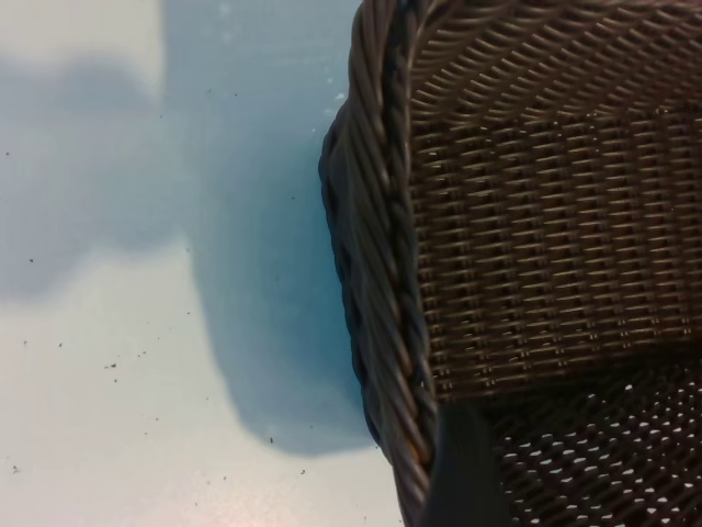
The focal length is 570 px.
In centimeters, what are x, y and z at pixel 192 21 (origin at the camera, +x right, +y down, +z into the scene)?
(-4.4, -6.0, 15.2)

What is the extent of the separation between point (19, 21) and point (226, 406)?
106 mm

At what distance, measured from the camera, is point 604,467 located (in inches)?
6.05

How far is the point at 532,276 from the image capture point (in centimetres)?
16.7

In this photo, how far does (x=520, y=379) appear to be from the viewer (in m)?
0.165

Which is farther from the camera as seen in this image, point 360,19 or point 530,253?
point 530,253

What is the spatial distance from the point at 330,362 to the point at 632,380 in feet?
0.294

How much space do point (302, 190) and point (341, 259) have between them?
23 millimetres

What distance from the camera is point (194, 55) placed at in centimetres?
15.1

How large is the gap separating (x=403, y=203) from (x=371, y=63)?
27mm

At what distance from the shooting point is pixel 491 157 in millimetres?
165

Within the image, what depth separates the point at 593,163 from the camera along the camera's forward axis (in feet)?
0.566

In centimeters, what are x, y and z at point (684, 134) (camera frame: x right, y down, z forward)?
(10.3, -3.6, 17.9)

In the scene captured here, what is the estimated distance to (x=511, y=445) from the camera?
0.157m

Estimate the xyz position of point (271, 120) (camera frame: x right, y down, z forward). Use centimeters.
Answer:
(-2.4, -3.6, 15.9)

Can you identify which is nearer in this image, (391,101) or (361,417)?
(391,101)

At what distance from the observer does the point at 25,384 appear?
0.131 metres

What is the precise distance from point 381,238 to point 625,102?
106 mm

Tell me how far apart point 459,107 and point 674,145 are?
0.075 meters

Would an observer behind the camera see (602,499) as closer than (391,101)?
No

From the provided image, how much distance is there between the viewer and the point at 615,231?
173mm
